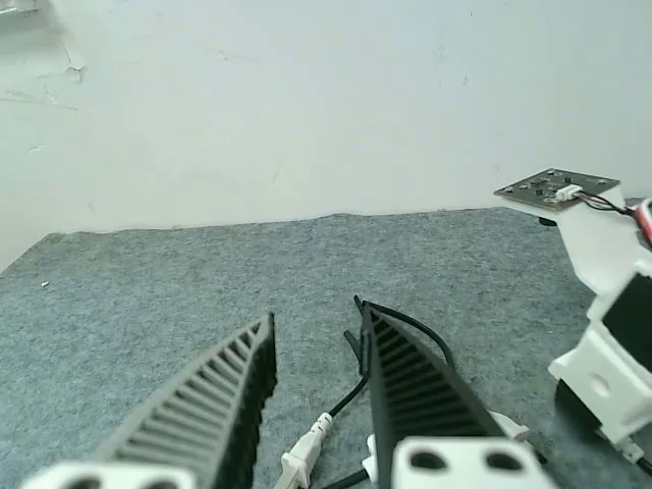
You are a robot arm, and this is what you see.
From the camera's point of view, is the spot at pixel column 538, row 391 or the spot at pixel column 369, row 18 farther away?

That would be the spot at pixel column 369, row 18.

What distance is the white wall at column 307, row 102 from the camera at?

Around 43.5 centimeters.

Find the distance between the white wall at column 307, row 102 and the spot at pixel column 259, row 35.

Straight line: 7.0 centimeters.

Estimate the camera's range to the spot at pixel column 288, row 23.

Maybe 39.7 centimeters.

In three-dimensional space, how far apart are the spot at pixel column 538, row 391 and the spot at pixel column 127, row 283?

They're about 36.5 centimeters apart.

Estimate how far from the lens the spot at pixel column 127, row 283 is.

I'd say 44.7 centimeters.

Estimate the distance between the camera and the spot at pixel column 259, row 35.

About 40.6 centimeters from the camera.

